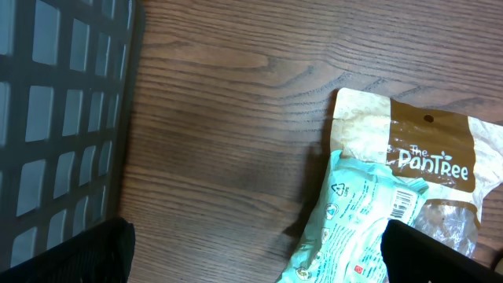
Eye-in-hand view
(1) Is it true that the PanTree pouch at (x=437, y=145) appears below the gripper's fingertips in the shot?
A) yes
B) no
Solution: B)
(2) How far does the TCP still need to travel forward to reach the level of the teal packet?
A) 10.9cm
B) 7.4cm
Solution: B)
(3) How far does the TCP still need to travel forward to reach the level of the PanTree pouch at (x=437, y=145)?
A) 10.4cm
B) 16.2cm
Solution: A)
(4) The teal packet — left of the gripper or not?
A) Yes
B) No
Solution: B)
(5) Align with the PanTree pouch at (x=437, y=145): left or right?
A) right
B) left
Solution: A)
